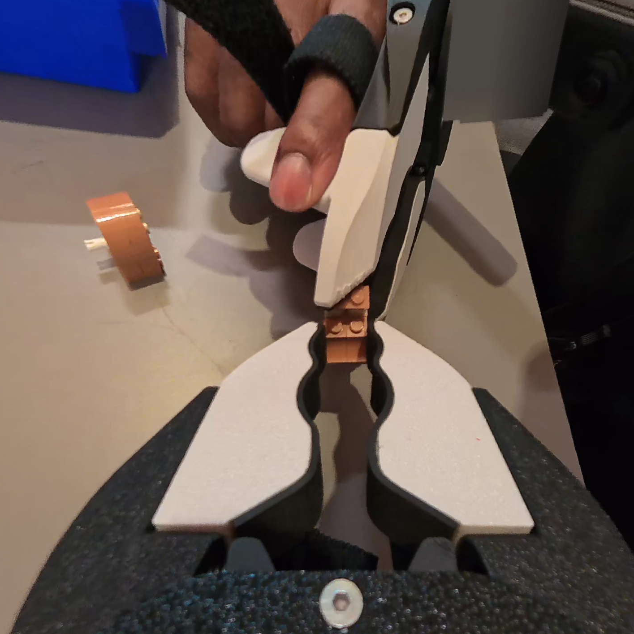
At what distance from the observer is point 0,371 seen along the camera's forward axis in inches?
6.19

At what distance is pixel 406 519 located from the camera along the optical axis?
0.063 meters

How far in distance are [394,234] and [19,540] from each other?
0.190 meters

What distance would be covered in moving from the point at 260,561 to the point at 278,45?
0.146 metres

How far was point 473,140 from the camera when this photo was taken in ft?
0.977

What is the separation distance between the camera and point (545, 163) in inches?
10.87

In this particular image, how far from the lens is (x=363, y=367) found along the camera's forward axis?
192 mm

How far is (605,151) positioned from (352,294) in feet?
0.722

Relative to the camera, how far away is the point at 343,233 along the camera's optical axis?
0.118 m

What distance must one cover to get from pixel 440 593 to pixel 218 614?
30 millimetres

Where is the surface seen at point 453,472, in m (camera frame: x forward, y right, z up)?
(0.066, 0.028, -0.031)

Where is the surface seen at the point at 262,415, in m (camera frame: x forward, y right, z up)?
(0.084, -0.012, -0.024)

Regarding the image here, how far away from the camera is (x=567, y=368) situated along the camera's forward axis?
22.9 cm

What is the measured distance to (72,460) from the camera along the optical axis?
14.8 cm

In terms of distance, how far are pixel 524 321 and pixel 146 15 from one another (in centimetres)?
26.3

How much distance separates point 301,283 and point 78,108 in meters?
0.153

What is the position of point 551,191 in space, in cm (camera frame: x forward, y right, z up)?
(26.3, 17.6, 9.1)

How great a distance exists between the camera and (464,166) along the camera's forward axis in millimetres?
281
